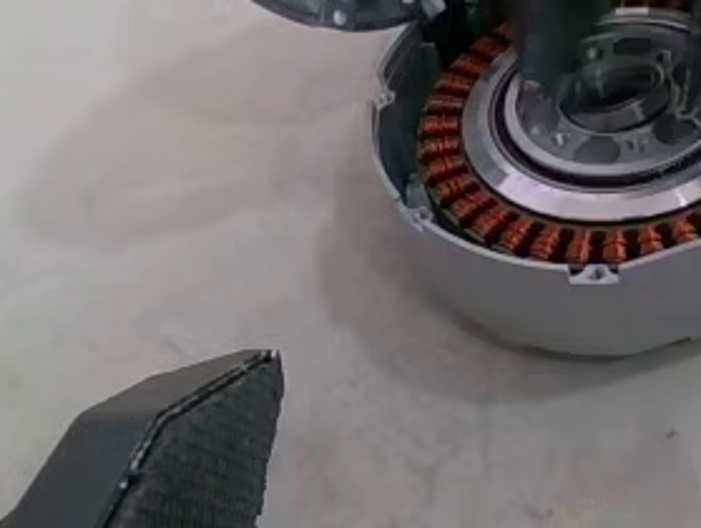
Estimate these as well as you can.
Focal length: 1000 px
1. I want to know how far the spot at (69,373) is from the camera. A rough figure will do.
0.18 m
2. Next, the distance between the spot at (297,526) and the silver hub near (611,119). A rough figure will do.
0.08 m
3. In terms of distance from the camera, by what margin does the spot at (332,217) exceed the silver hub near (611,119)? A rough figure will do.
0.03 m
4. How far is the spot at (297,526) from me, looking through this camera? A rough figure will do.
0.14 m
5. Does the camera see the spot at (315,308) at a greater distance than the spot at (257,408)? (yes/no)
yes
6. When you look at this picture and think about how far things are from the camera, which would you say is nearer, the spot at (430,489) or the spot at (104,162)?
the spot at (430,489)
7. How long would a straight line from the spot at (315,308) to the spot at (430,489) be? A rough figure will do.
0.04 m
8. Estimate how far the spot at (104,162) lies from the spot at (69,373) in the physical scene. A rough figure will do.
0.05 m
